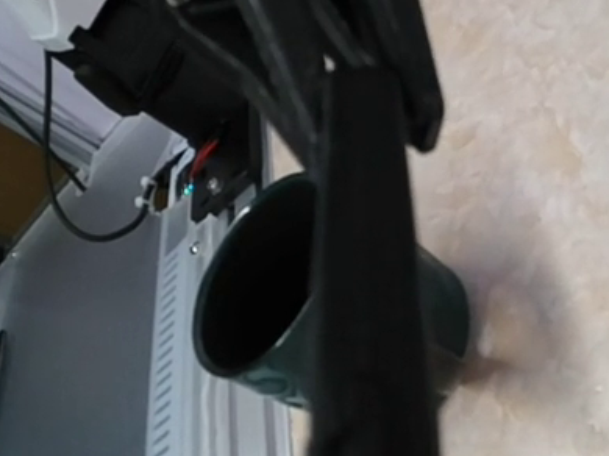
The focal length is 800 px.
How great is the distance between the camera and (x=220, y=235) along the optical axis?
0.554m

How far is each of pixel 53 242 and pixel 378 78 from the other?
0.799 meters

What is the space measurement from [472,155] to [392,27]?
26.4 cm

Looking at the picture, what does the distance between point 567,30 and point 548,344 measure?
0.164 metres

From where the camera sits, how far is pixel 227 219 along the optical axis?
0.556 m

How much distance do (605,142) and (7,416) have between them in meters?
0.617

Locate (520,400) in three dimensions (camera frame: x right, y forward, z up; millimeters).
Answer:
(81, 292, -66)

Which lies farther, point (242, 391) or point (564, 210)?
point (242, 391)

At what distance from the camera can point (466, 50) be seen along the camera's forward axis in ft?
1.405

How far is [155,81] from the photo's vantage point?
571mm

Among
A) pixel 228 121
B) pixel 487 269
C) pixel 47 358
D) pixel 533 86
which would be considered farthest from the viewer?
pixel 47 358

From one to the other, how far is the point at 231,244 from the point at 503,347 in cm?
12.5

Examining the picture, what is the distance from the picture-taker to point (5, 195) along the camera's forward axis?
1.701 meters

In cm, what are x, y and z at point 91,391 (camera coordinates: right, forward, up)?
(-16.3, 59.9, -12.5)

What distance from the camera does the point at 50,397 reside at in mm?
659

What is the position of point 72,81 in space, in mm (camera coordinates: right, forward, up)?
(-255, 853, 158)

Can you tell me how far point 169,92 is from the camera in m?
0.587

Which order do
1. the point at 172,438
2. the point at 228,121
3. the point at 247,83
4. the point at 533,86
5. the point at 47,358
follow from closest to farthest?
1. the point at 247,83
2. the point at 533,86
3. the point at 172,438
4. the point at 228,121
5. the point at 47,358

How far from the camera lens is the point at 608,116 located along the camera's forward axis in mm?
322

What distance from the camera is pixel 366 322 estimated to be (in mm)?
79

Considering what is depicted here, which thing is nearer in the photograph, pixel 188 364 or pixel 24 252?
pixel 188 364

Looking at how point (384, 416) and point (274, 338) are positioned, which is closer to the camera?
point (384, 416)

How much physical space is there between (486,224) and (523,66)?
3.52 inches
